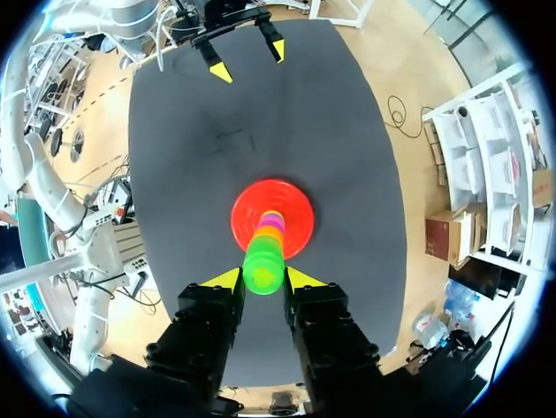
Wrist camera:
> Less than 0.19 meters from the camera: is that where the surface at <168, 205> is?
No.
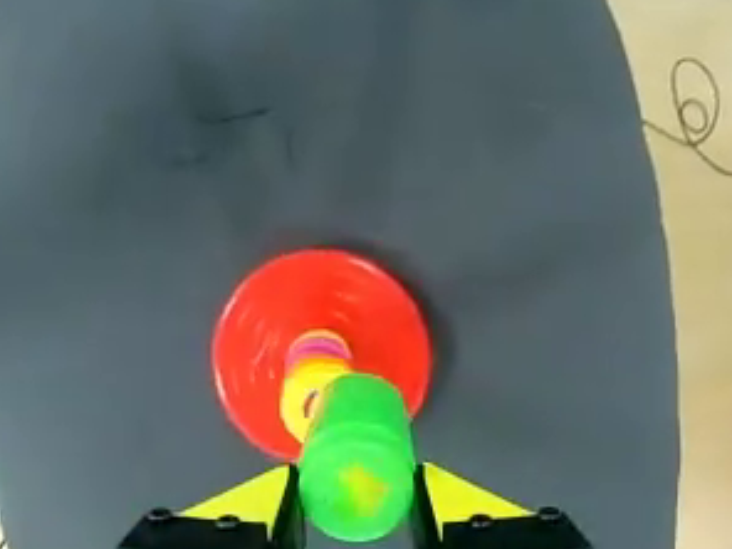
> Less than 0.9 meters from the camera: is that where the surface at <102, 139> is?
Yes.
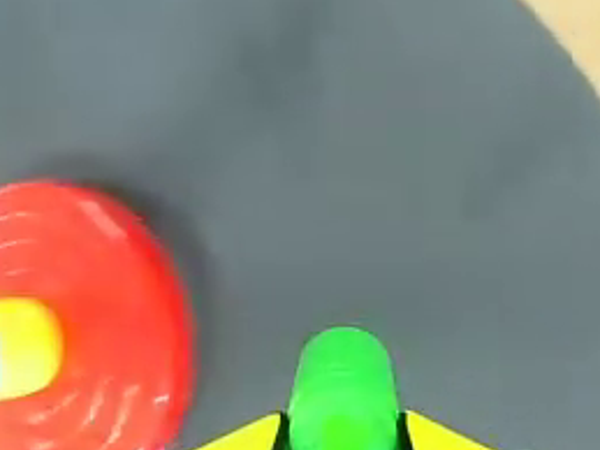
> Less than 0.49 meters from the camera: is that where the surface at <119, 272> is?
Yes.
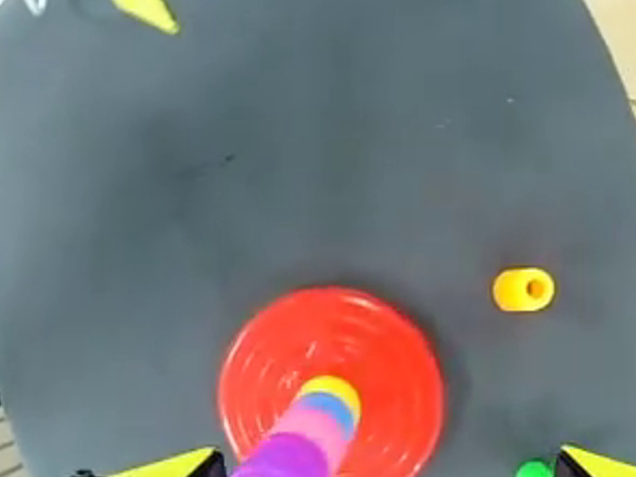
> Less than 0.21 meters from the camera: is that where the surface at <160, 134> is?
No.
